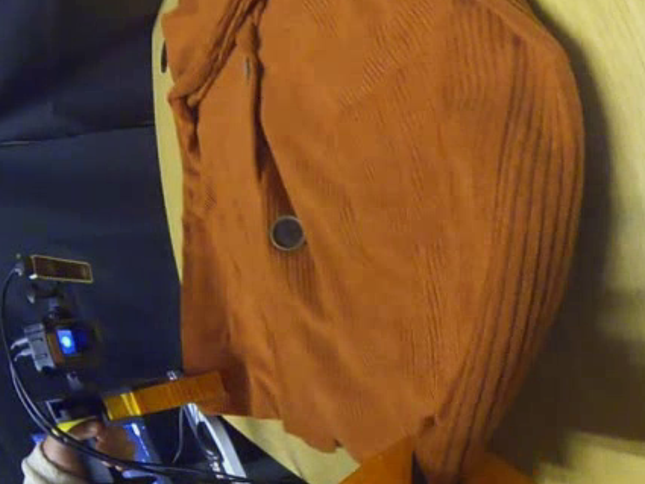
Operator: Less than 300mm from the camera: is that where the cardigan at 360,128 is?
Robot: Yes.
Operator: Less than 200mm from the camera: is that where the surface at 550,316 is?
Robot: Yes.
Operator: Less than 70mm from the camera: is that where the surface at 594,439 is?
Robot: No.
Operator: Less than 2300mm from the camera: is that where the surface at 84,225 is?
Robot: Yes.
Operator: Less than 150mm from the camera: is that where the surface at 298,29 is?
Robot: No.
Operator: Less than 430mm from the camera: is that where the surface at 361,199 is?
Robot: Yes.
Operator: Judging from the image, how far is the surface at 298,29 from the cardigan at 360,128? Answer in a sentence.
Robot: It comes to 96mm.
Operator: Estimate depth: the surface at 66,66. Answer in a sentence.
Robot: I'd say 790mm.
